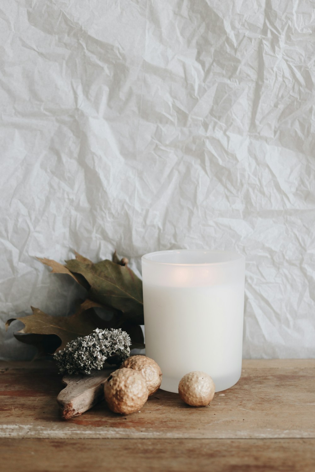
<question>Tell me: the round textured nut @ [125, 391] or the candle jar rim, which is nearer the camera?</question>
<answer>the round textured nut</answer>
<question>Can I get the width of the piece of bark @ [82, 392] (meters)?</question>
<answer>approx. 0.029 metres</answer>
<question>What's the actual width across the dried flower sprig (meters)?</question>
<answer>approx. 0.028 metres</answer>
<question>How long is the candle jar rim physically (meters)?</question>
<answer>approx. 0.085 metres</answer>
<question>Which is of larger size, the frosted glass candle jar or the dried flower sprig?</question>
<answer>the frosted glass candle jar</answer>
